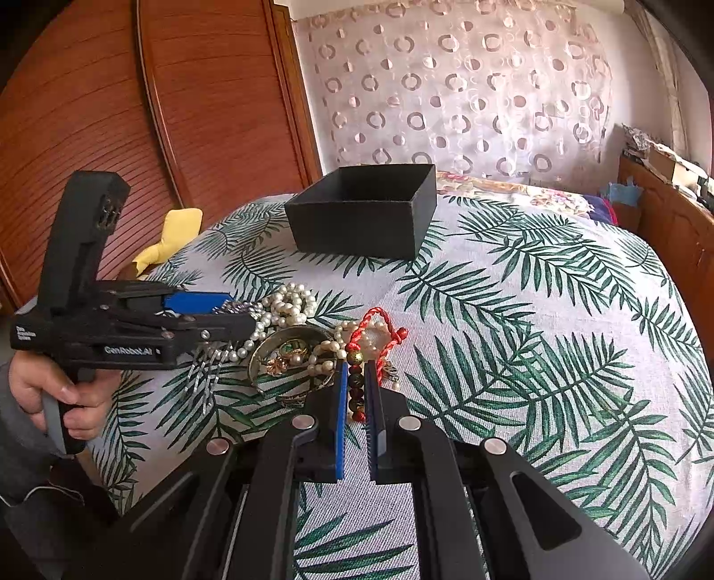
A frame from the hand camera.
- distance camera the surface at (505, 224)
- I'd say 269 mm.
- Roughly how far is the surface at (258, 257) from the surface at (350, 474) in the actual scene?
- Best guess: 255 mm.
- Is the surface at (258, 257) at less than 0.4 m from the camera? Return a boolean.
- True
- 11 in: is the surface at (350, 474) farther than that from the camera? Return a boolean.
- False
